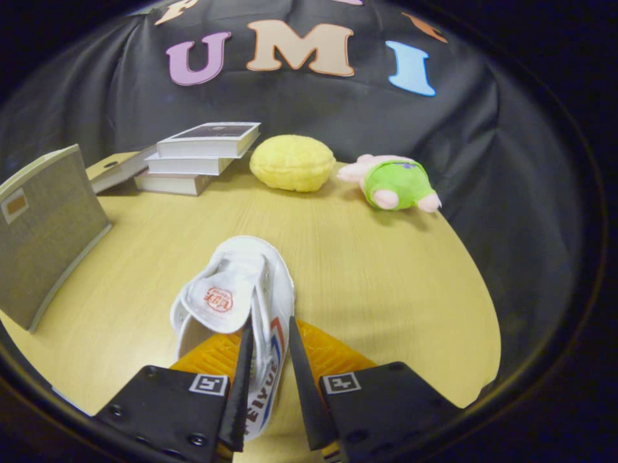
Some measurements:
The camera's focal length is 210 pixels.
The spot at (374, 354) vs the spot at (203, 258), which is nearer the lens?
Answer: the spot at (374, 354)
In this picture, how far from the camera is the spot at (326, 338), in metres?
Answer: approximately 0.114 metres
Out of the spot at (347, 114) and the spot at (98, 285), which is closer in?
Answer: the spot at (98, 285)
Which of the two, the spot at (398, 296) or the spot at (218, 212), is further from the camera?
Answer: the spot at (218, 212)
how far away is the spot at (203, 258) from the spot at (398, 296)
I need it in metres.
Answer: approximately 0.257 metres
